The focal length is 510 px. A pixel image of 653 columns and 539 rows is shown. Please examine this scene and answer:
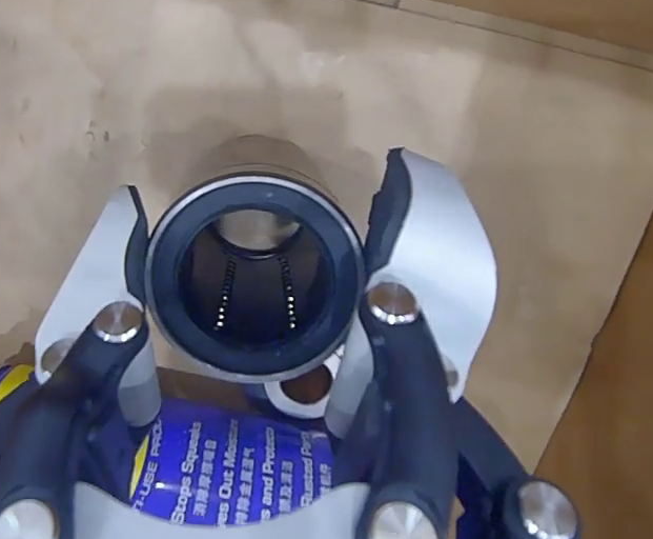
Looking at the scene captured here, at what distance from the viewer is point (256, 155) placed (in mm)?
120

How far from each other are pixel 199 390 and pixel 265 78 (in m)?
0.125

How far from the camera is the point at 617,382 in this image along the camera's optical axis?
20.3 centimetres

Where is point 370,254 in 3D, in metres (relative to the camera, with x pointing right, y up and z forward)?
(0.008, 0.003, 0.109)

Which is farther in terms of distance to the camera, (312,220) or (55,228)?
(55,228)

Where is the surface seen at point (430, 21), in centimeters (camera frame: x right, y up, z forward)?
(3.5, 8.3, 16.7)

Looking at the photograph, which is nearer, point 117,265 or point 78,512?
point 78,512

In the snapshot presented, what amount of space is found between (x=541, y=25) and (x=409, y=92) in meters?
0.050

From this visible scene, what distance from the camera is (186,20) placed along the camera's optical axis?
15.6 centimetres

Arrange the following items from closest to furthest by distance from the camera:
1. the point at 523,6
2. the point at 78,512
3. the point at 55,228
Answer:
the point at 78,512
the point at 523,6
the point at 55,228

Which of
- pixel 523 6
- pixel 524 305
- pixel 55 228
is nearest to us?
pixel 523 6

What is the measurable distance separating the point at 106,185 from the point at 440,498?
0.152 metres

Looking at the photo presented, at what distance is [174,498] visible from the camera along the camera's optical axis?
0.156 meters

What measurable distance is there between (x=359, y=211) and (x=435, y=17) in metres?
0.072

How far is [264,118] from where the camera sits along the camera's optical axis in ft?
0.563

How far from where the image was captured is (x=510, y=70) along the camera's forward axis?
0.176 meters

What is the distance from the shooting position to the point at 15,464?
0.065m

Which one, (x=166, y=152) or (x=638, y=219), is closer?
(x=166, y=152)

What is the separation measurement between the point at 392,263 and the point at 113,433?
5.7 cm

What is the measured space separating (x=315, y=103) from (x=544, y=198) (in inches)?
3.56

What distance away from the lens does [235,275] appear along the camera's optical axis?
140mm

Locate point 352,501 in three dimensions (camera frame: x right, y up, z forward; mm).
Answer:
(3, -29, 69)

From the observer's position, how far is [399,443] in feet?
0.245
